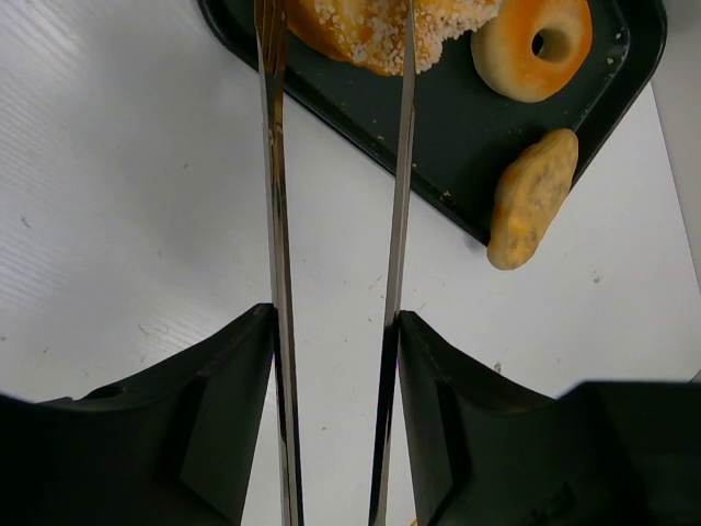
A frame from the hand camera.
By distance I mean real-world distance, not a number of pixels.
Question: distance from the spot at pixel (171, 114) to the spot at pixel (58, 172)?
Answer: Straight line: 6.8 cm.

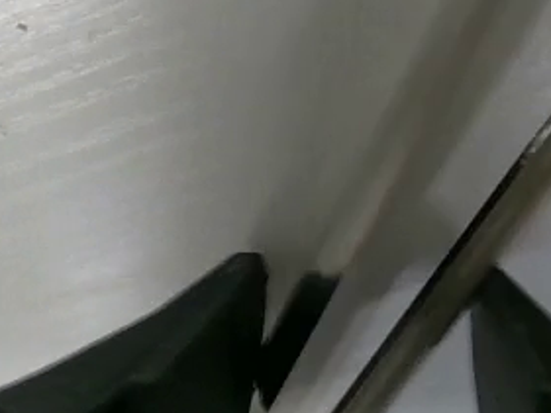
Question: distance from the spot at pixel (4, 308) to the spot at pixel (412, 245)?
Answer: Straight line: 8.0 cm.

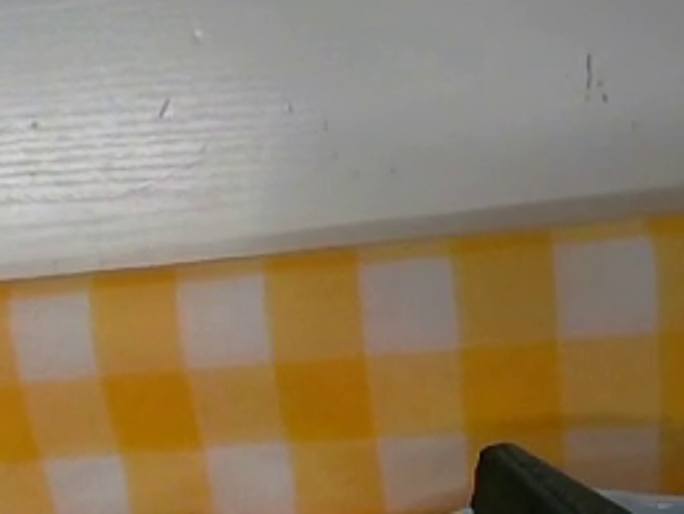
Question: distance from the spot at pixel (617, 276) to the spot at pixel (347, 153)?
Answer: Straight line: 7.9 cm.

